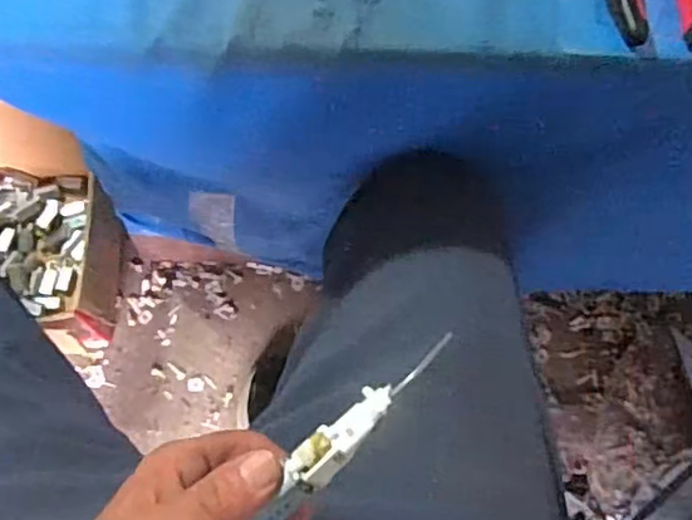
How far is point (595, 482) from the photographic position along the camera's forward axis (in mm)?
954

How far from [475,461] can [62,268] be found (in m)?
0.707

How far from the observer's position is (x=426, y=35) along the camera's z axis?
43.2 centimetres

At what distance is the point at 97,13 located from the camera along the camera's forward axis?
0.416 m

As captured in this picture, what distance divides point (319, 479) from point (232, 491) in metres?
0.037

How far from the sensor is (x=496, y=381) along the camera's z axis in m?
0.494

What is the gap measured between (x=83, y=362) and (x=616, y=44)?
756mm

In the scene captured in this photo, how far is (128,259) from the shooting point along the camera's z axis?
101.1 cm

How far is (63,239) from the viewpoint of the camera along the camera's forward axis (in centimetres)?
100.1

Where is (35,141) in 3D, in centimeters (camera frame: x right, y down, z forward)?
(-43.6, -16.7, 101.5)

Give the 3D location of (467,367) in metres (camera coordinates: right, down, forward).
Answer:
(0.077, 0.068, 0.492)

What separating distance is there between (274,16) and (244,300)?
0.639 meters

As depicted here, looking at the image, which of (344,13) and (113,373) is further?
(113,373)

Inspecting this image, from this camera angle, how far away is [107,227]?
33.32 inches

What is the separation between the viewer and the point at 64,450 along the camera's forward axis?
0.470 meters

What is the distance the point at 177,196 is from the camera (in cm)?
71.1

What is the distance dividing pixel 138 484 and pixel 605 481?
76.7 cm

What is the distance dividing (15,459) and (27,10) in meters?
0.265

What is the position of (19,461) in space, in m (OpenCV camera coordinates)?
(-0.196, 0.120, 0.442)
